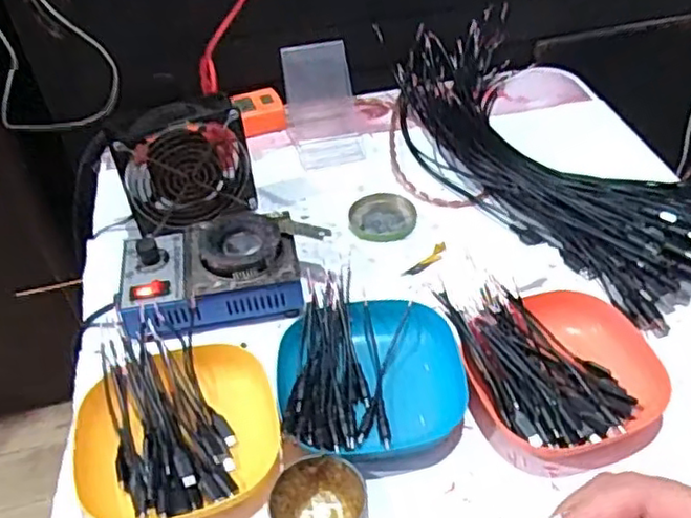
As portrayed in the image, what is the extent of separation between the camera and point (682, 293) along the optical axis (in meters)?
0.590

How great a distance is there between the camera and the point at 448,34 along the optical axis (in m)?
0.860

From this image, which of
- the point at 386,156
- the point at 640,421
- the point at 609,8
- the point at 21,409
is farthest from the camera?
the point at 21,409

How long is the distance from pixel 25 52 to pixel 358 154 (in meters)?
0.372

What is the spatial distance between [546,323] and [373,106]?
0.397 metres

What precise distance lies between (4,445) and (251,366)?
2.685ft

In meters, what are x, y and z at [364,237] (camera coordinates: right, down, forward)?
(0.019, -0.021, 0.683)

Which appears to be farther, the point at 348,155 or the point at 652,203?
the point at 348,155

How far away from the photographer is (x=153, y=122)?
0.662 metres

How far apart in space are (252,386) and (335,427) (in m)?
0.078

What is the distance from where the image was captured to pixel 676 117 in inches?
39.44

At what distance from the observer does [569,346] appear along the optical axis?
1.800ft

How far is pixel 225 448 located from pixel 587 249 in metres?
0.360

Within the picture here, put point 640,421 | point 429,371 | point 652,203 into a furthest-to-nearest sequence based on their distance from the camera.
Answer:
point 652,203 → point 429,371 → point 640,421

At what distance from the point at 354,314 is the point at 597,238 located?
239 millimetres

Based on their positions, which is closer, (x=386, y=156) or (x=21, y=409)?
(x=386, y=156)

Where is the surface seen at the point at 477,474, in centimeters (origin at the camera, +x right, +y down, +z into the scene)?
(9.3, 15.1, 48.5)

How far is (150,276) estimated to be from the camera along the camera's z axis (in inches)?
23.78

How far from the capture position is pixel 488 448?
499 mm

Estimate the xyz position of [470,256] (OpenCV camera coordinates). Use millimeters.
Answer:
(117, -2, 650)

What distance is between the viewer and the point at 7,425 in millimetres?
1204

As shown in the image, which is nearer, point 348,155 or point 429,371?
point 429,371

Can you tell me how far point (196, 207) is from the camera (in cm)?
68.8
